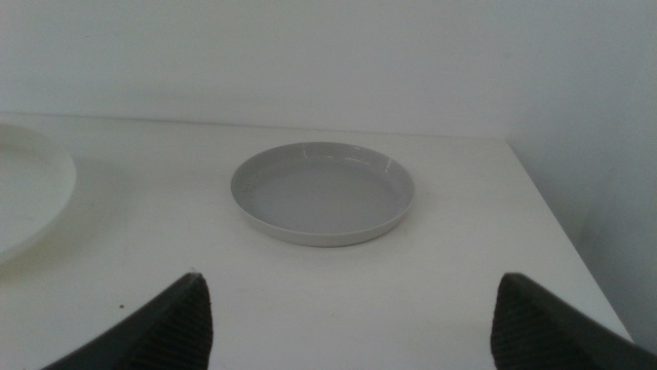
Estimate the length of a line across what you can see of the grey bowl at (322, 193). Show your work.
Actual size ≈ 17.9 cm
Edge pixels: (232, 194), (414, 194)
Size in pixels = 414 − 232 = 182 px
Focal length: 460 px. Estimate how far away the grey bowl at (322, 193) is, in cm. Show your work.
Distance from the camera = focal length × actual size ÷ size in pixels = 460 × 17.9 ÷ 182 = 45.2 cm
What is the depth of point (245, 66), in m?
0.591
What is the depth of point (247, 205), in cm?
45.0
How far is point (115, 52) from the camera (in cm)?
59.4
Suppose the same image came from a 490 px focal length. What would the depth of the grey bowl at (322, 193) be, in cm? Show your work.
Distance from the camera = focal length × actual size ÷ size in pixels = 490 × 17.9 ÷ 182 = 48.2 cm
